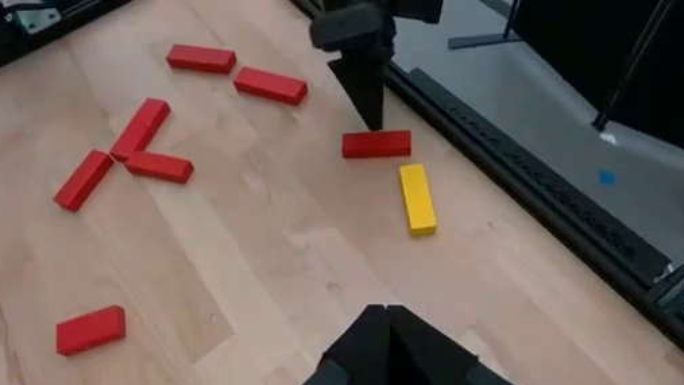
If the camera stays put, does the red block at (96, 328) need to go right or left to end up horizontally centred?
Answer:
Right
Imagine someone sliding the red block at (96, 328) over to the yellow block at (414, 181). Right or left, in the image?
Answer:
Right
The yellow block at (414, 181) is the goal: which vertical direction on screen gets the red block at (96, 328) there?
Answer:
Up
